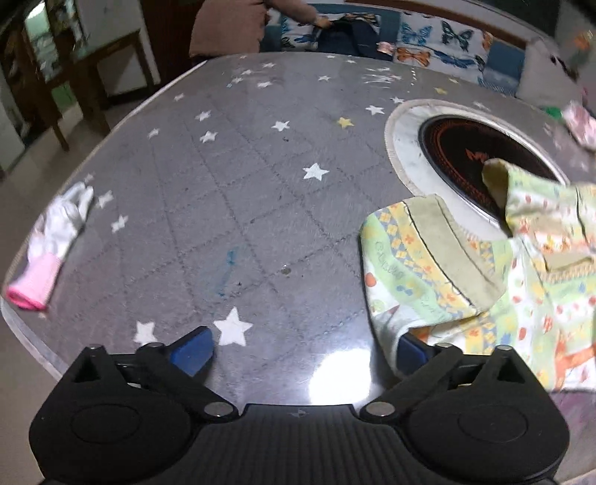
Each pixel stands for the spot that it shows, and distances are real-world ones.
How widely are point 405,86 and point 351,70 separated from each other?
10.9cm

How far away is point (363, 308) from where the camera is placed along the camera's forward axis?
180mm

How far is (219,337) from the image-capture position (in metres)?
0.173

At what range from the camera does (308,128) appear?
30.1 centimetres

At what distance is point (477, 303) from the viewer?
15.5cm

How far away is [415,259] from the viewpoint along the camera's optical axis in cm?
17.8

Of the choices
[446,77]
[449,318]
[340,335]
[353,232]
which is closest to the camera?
[449,318]

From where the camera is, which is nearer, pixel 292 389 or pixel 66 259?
pixel 292 389

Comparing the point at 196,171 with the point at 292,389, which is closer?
the point at 292,389

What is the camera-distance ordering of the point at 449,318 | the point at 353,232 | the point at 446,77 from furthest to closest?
the point at 446,77 → the point at 353,232 → the point at 449,318

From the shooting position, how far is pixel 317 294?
187 millimetres

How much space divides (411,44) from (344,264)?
1810 millimetres

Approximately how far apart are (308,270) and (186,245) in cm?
10.3

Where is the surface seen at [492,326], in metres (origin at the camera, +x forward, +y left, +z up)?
(0.157, -0.136, -0.045)

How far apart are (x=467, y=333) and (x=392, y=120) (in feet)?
0.919

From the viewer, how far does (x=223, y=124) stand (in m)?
0.321

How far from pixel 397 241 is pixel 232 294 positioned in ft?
0.396

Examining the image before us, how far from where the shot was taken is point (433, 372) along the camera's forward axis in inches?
2.91

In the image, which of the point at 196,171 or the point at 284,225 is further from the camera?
the point at 196,171

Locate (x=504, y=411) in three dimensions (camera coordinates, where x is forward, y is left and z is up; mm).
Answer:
(46, -50, -36)

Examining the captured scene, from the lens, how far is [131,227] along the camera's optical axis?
0.763 feet

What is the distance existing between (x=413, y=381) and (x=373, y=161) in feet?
0.785

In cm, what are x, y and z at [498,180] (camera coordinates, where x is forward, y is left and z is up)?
(22.2, -20.4, 8.4)
